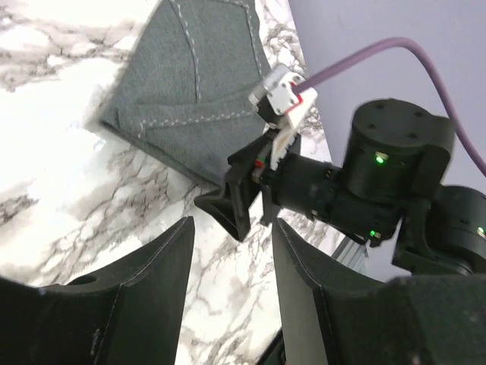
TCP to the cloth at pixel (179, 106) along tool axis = 23.1 centimeters
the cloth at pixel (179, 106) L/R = Left
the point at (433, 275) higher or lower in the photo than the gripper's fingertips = Lower
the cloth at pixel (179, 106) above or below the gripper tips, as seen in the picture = Above
